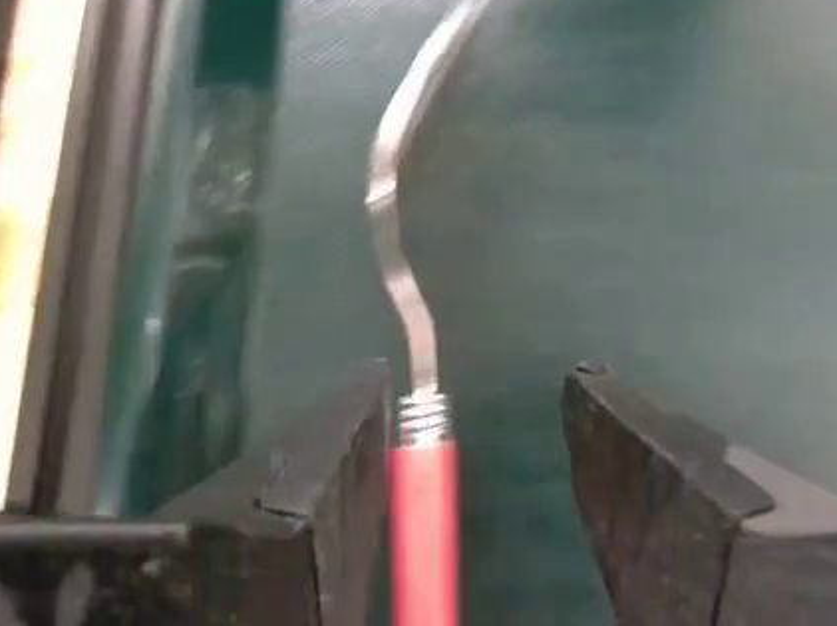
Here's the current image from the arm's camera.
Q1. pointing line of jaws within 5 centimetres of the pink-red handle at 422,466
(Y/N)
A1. Y

